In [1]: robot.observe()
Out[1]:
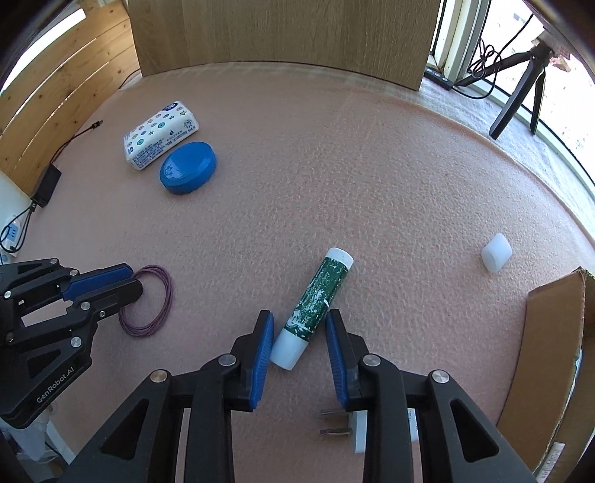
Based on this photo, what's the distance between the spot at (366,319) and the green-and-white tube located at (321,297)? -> approximately 1.3in
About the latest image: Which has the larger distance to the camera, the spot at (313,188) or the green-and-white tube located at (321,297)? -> the spot at (313,188)
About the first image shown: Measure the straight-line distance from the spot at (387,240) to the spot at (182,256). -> approximately 5.5in
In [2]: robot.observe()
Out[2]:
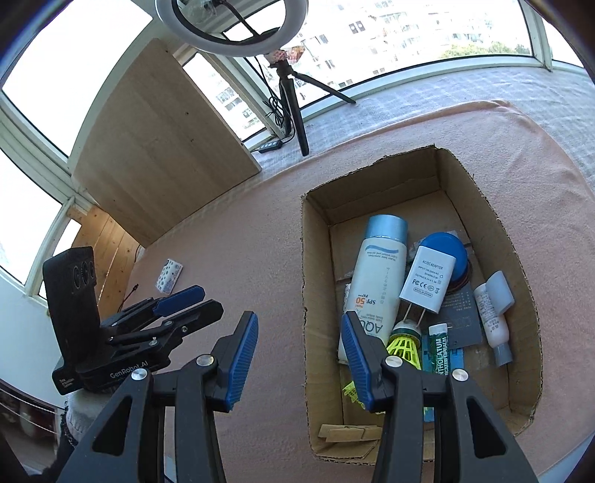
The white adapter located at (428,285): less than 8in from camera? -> yes
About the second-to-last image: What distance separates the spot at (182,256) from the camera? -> approximately 5.7in
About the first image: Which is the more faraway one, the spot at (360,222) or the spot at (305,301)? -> the spot at (360,222)
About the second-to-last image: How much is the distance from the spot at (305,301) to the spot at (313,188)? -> approximately 3.2in
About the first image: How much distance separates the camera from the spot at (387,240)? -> approximately 5.5in
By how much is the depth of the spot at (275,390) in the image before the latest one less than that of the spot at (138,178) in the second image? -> 14.5in
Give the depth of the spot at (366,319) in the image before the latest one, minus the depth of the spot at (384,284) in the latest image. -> -2.4in
